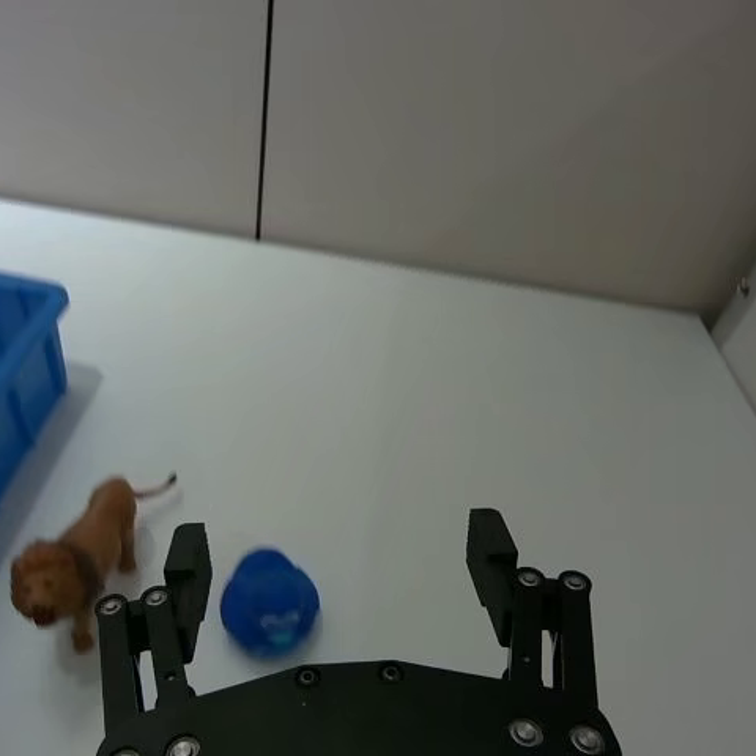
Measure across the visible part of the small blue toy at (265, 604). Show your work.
Actual size ≈ 4.6 cm
Edge pixels: (231, 576), (306, 638)
Size in the image = √((306 − 231)² + (638 − 576)²) = 97 px
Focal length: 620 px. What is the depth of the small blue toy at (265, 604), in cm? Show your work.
Depth = focal length × actual size ÷ size in the image = 620 × 4.6 ÷ 97 = 29.4 cm
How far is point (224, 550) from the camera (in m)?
0.33
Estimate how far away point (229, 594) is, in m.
0.29
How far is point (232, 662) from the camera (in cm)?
29.1
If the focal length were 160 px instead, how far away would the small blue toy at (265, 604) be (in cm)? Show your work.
Depth = focal length × actual size ÷ size in the image = 160 × 4.6 ÷ 97 = 7.6 cm
